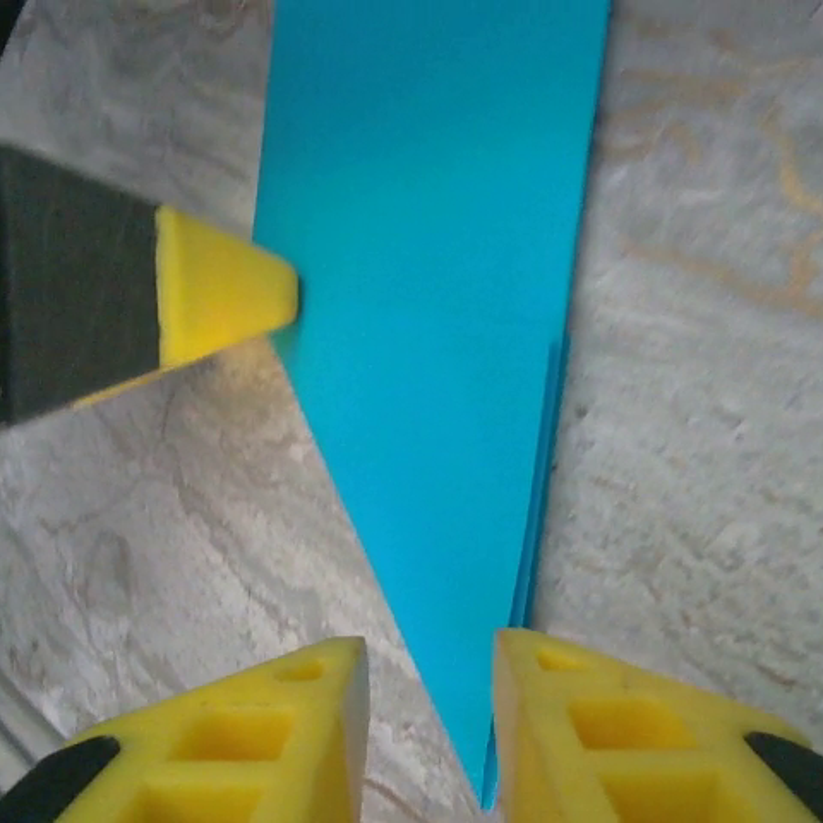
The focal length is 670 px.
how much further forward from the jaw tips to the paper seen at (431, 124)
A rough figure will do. 9 cm from the fingertips.
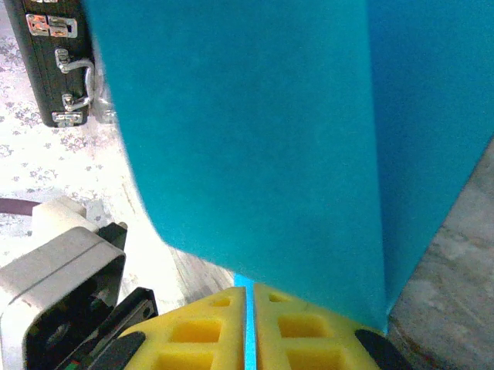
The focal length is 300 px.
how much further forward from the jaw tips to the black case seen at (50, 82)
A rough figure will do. 32 cm from the fingertips.
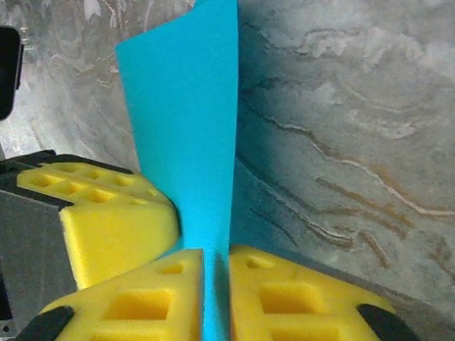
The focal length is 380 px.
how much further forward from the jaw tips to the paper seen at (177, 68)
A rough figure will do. 5 cm from the fingertips.
